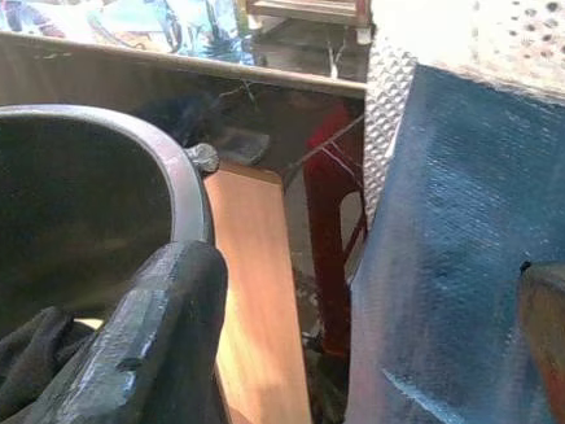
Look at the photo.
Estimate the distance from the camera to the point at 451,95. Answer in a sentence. The distance from the camera to the point at 451,95 comes out to 233 mm.
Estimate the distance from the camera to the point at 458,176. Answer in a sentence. The distance from the camera to the point at 458,176 comes out to 251 mm.
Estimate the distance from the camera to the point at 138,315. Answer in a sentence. The distance from the camera to the point at 138,315 comes out to 71 mm.
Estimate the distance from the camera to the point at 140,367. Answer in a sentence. The distance from the camera to the point at 140,367 comes out to 64 mm.
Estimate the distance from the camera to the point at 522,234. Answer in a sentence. The distance from the camera to the point at 522,234 comes out to 232 mm.
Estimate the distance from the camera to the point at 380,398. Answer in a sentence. The distance from the camera to the point at 380,398 comes out to 390 mm.
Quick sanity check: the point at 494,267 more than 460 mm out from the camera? no
